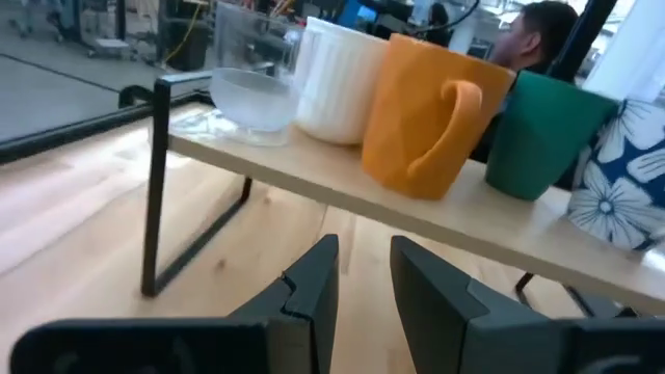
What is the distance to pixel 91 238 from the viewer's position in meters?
0.312

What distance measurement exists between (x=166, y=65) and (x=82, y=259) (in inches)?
172.90

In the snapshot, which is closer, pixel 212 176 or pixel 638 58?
pixel 212 176

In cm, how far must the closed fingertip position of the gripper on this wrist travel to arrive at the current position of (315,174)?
13.3

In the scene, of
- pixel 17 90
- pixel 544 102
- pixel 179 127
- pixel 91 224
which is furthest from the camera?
pixel 17 90

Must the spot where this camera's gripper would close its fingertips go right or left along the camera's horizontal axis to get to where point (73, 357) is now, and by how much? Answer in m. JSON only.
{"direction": "left", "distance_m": 0.038}

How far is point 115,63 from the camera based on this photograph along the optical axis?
3.590 m

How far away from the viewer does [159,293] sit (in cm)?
27.9

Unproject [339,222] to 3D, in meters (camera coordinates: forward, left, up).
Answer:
(0.460, -0.005, -0.045)

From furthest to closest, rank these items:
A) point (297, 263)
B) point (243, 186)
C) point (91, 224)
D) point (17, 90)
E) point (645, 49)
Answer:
point (645, 49), point (17, 90), point (243, 186), point (91, 224), point (297, 263)

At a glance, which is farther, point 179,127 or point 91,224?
point 91,224

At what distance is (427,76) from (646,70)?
15.826 ft

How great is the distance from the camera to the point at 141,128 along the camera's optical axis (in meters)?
0.553

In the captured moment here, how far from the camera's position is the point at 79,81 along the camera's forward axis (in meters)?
2.849

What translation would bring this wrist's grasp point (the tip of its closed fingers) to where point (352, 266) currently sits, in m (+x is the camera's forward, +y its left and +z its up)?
(0.276, -0.009, -0.068)

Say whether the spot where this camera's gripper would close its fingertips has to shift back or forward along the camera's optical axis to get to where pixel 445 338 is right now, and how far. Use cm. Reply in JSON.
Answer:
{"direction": "back", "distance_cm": 4.3}

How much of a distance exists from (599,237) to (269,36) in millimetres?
302

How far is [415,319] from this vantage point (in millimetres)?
83

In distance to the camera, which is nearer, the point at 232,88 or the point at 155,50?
the point at 232,88

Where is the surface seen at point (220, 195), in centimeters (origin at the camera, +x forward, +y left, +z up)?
(44.2, 15.1, -0.8)

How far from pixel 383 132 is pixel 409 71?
0.045 m

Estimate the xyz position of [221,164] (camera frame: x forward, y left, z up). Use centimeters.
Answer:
(22.7, 7.7, 1.7)

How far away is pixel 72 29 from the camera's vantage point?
3.672 meters

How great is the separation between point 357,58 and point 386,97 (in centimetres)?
4.5

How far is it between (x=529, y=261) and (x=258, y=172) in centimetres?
18.9

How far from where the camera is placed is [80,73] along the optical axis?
9.953 feet

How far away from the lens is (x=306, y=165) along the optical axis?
24.6cm
